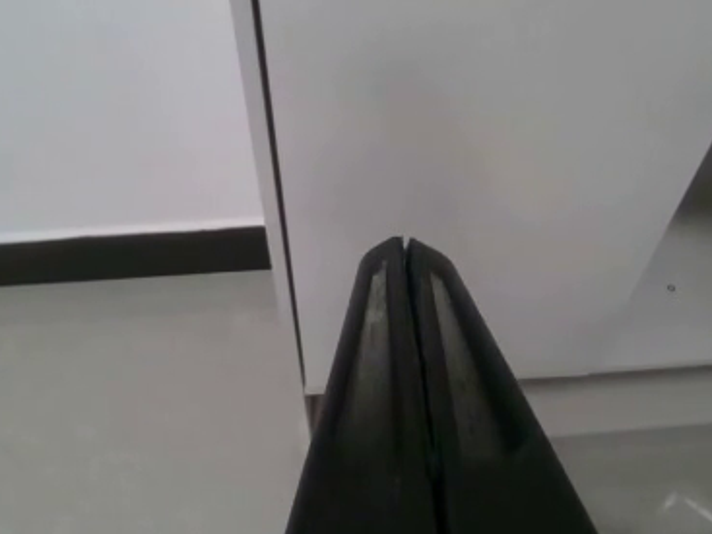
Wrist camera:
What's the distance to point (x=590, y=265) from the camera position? around 14.0 in
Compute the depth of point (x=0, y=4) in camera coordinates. around 17.7 in
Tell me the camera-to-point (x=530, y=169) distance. around 11.8 in
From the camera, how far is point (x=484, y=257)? around 13.5 in
